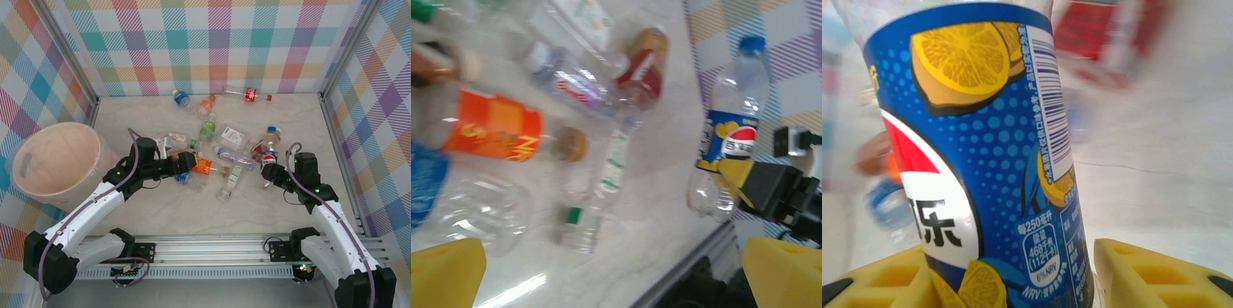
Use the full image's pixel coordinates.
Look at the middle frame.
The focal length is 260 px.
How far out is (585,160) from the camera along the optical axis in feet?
1.168

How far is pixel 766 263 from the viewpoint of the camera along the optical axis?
81mm

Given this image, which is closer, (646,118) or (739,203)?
(739,203)

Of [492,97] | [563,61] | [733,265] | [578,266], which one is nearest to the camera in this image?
[492,97]

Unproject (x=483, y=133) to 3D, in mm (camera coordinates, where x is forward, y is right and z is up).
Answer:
(201, -105, 16)

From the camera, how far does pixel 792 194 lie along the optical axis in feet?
0.955

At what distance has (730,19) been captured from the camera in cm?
69.9

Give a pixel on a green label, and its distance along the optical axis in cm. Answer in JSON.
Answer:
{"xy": [614, 160], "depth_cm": 31.0}

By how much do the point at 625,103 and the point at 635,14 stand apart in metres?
0.251

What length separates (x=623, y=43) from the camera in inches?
18.24

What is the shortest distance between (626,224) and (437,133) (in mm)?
286

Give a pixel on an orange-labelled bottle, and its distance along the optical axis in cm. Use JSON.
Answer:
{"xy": [494, 135], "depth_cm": 20.8}

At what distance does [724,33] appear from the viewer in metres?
0.711

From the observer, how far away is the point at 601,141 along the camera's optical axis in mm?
386

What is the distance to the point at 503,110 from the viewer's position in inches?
8.42

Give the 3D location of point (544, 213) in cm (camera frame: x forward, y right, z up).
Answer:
(29.6, -8.3, -6.9)

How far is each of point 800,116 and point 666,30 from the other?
383 mm

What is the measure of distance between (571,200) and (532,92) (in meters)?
0.142

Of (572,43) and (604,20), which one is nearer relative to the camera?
(572,43)
